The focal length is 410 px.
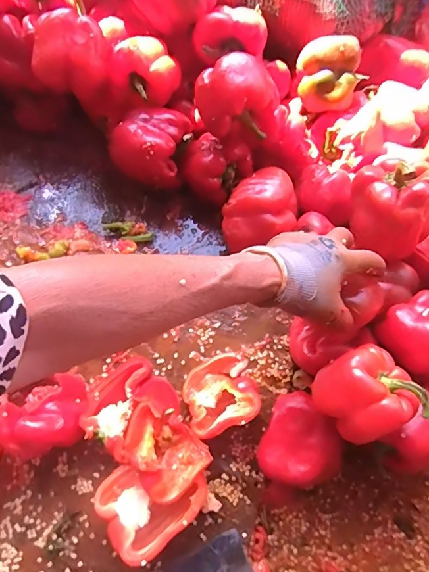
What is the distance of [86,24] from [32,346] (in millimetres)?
450

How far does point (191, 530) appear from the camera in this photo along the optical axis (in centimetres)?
44.3

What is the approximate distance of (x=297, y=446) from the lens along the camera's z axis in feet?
1.377

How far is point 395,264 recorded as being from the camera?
19.58 inches

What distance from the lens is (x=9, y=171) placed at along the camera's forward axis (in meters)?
0.633

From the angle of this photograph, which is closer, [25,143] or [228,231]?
[228,231]

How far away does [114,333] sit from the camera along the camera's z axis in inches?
10.42

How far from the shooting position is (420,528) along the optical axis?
18.08 inches

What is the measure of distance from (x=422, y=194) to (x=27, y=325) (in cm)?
40.0

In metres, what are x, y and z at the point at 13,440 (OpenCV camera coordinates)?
(-0.204, 0.157, 0.419)

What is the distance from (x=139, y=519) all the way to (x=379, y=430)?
249 mm

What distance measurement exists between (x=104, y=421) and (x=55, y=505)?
10.4 centimetres

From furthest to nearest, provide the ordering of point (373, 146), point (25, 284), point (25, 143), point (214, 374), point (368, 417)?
point (25, 143), point (373, 146), point (214, 374), point (368, 417), point (25, 284)

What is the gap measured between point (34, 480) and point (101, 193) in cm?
38.3

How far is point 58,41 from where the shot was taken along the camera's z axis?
49.5 cm

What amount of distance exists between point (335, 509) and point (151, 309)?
35.4cm

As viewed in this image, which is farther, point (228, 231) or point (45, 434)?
point (228, 231)

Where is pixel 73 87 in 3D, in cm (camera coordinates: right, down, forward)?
(-18.1, -25.6, 53.1)

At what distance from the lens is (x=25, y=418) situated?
0.425 meters

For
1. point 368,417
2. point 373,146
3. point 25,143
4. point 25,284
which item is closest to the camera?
point 25,284

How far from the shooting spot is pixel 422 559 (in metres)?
0.449

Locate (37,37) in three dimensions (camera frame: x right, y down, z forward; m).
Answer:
(-0.217, -0.305, 0.508)

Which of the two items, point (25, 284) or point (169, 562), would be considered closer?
point (25, 284)
